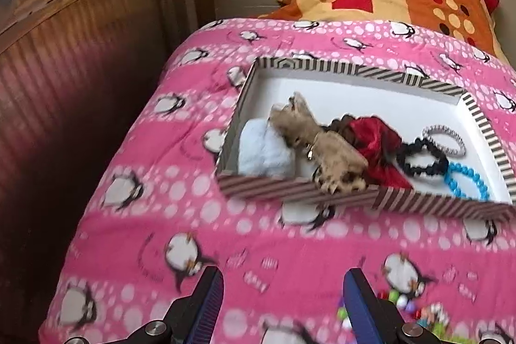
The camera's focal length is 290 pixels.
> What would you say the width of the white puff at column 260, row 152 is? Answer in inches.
2in
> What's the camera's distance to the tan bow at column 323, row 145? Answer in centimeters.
25cm
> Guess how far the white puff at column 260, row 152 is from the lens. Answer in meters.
0.25m
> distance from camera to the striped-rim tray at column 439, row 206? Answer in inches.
10in
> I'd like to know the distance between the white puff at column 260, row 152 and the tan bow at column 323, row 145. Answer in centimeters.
6cm
